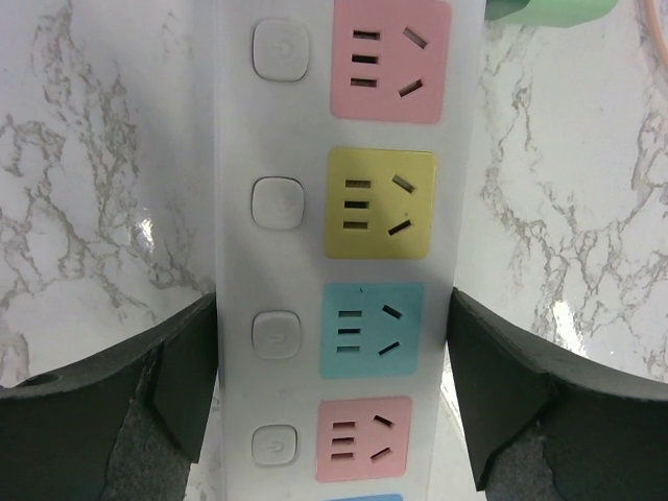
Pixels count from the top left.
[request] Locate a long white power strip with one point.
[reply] 344,209
